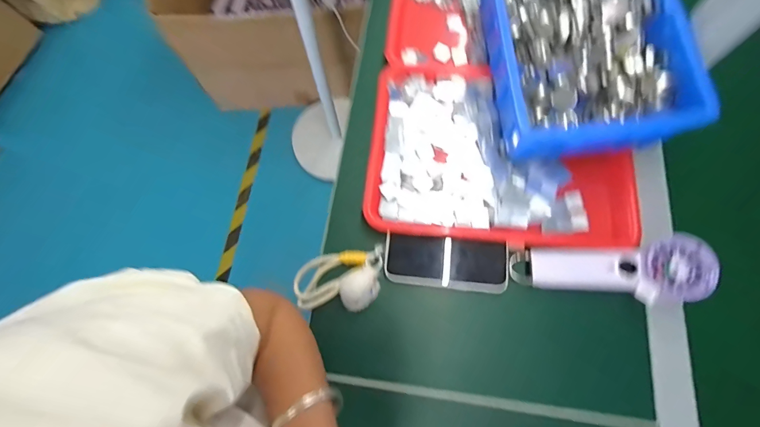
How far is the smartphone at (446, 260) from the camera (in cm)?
43.7
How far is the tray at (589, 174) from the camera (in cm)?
47.4
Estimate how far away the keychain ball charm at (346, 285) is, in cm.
43.1
